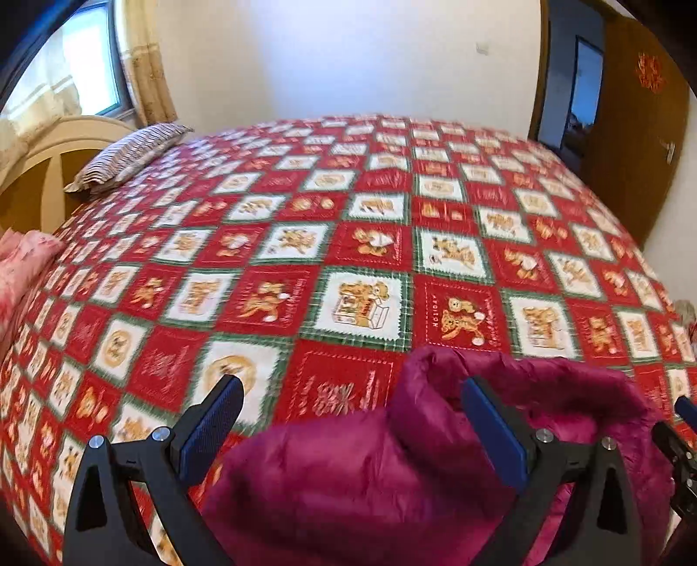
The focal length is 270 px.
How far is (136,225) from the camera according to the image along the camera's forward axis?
16.90 inches

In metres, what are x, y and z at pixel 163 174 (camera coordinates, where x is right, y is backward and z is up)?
(-0.607, -0.637, 0.398)

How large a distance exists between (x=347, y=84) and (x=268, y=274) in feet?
4.927

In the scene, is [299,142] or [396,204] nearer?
[396,204]

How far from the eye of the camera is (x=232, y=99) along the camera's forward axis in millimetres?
1260

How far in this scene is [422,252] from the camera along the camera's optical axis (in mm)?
307

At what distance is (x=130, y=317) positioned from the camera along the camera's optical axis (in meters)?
0.268

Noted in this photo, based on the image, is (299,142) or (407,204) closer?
(407,204)

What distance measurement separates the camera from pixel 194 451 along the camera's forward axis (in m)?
0.062

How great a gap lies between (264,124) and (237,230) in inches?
32.35

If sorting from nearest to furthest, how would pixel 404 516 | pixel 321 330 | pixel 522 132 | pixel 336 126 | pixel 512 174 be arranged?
pixel 404 516
pixel 321 330
pixel 512 174
pixel 336 126
pixel 522 132

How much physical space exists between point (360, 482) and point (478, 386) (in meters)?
0.097

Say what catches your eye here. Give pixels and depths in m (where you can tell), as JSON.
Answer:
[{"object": "magenta padded jacket", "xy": [348, 487], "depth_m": 0.131}, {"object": "bed", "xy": [348, 227], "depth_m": 0.346}, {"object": "striped pillow", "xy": [126, 155]}]

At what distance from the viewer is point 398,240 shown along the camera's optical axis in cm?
32.2

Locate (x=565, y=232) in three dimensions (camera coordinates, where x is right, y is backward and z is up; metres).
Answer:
(0.363, -0.336, 0.111)

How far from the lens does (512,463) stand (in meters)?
0.057

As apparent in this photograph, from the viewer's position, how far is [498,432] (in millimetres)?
70

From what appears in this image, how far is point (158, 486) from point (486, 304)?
0.287 metres
